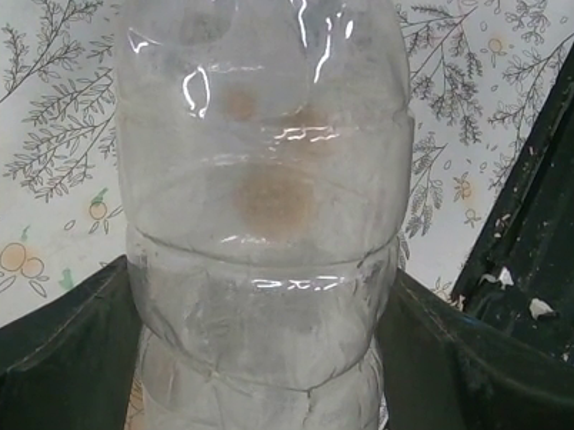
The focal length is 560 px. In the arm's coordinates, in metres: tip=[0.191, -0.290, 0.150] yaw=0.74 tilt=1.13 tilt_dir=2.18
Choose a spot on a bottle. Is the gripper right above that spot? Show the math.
Bottle: at (264, 122)
Going straight down, the gripper lands at: (259, 272)
Offset right in the image ≈ -0.012 m
Offset up in the image ≈ 0.023 m
Image right, in the arm's axes = (cos(yaw), sin(yaw)) = (cos(0.74), sin(0.74)) = (0.738, 0.674)
Image up, in the arm's axes = (-sin(yaw), cos(yaw)) = (-0.674, 0.738)
Move = offset right × image right + offset up × image up = -0.012 × (0.738, 0.674) + 0.023 × (-0.674, 0.738) = (-0.024, 0.009) m
New position = tip + move = (0.191, -0.290) + (-0.024, 0.009) = (0.167, -0.281) m
Length of the move = √((-0.024)² + 0.009²) = 0.026 m
Lined up (within 0.02 m)? 0.026 ≥ 0.02, so no
